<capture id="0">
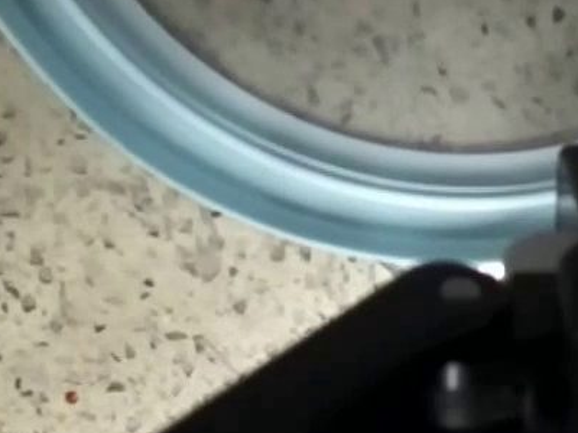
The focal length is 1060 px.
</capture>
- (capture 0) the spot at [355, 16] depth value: 191 mm
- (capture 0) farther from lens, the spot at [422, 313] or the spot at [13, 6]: the spot at [13, 6]
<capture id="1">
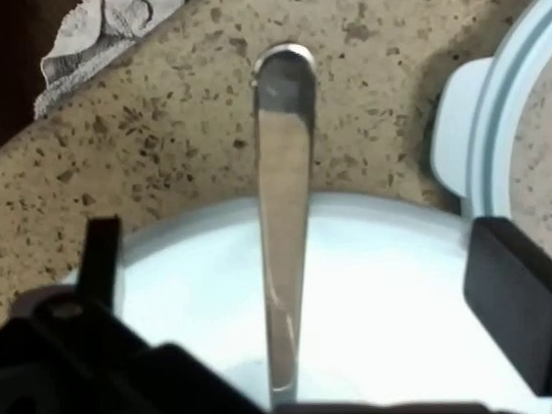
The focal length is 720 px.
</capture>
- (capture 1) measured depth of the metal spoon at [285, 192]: 153 mm
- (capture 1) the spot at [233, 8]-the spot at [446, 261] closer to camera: the spot at [446, 261]
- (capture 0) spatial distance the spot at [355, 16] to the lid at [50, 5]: 53 mm
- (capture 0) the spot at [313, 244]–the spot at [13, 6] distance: 67 mm
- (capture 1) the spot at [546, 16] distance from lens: 253 mm
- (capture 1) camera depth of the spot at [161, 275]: 178 mm
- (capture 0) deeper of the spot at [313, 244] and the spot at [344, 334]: the spot at [313, 244]
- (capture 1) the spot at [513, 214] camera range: 261 mm
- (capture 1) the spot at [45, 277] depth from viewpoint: 240 mm
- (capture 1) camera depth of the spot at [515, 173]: 261 mm
